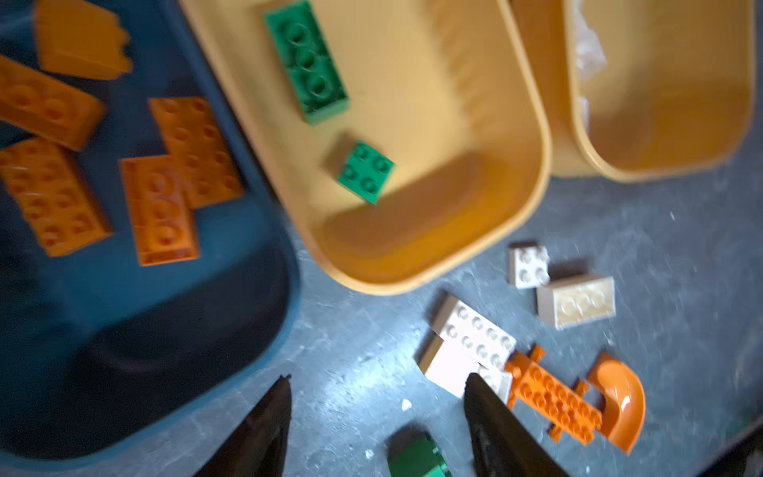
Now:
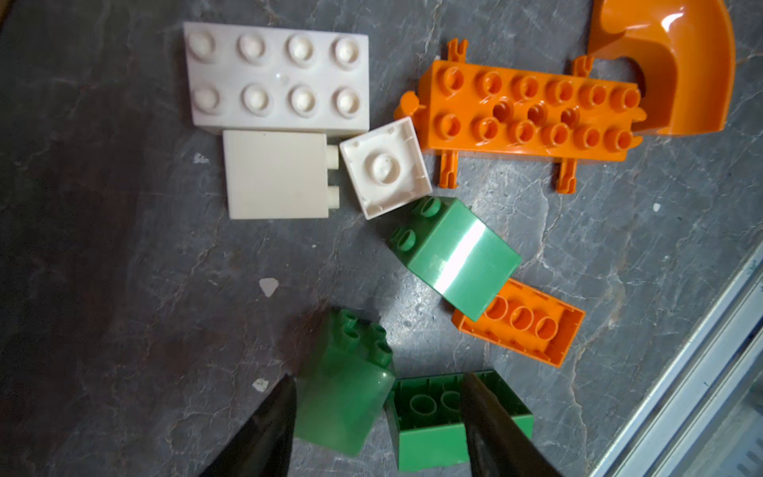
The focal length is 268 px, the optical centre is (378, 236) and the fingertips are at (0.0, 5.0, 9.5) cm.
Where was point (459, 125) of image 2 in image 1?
[530, 393]
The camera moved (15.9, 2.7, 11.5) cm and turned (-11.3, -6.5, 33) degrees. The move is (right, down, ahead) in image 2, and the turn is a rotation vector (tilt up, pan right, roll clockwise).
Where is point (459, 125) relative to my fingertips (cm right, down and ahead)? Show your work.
Same point in image 1: (530, 393)
Lens distortion: small
With the camera's turn undone = (530, 393) rotated by (11.3, 6.5, -33) degrees = (611, 226)
Parallax in x = 611 - 459 = 152 px
Pixels from centre = 611 - 378 = 233 px
Depth = (focal length * move right - pixels from centre * move ahead) / parallax = (268 * 15.9 - 233 * 11.5) / 152 = (4261.2 - 2679.5) / 152 = 1581.7 / 152 = 10.4 cm
Right of the camera ~ 3.1 cm
Down from the camera ~ -4.0 cm
Offset = (right, down, depth) - fingertips = (3.1, -4.0, 10.4) - (0.0, 5.0, 9.5) = (3.1, -9.0, 0.9) cm
Between the fingers? no
